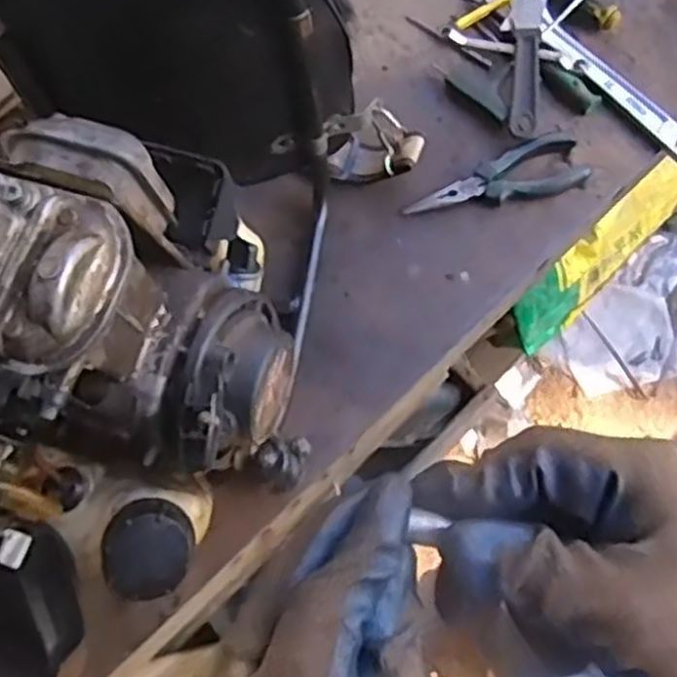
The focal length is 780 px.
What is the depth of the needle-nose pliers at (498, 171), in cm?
66.1
